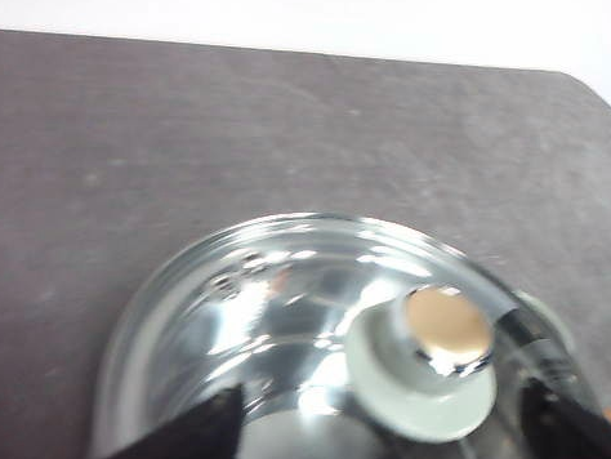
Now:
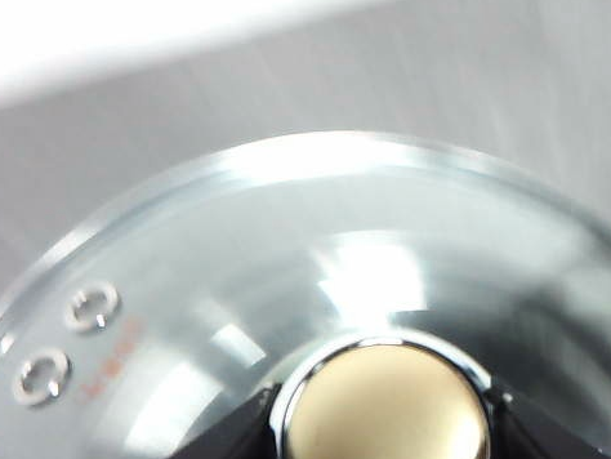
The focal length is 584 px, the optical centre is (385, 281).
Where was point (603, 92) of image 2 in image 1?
[502, 177]
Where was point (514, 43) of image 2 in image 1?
[439, 121]
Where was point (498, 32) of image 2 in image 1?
[426, 110]
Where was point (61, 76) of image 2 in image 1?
[21, 26]
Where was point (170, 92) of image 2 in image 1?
[133, 71]
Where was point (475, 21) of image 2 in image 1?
[409, 95]
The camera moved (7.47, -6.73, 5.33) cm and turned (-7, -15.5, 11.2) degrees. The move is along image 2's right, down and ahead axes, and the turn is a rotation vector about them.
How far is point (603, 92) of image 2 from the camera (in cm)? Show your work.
In image 1: (502, 177)
Lens distortion: small
Corrected for the turn = (502, 177) rotated by (7, 15.5, -11.2) degrees = (653, 47)
Shift in x = 653 - 603 = 50 px
Pixels from centre = 653 - 385 = 268 px
Depth = (focal length * move right - pixels from centre * move ahead) / shift = (584 * 7.47 - 268 * 5.33) / 50 = (4362.48 - 1428.44) / 50 = 2934.04 / 50 = 58.7 cm
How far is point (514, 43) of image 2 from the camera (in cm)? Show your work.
In image 1: (439, 121)
Lens distortion: small
Corrected for the turn = (439, 121) rotated by (7, 15.5, -11.2) degrees = (568, 4)
Shift in x = 568 - 514 = 54 px
Pixels from centre = 568 - 385 = 183 px
Depth = (focal length * move right - pixels from centre * move ahead) / shift = (584 * 7.47 - 183 * 5.33) / 54 = (4362.48 - 975.39) / 54 = 3387.09 / 54 = 62.7 cm
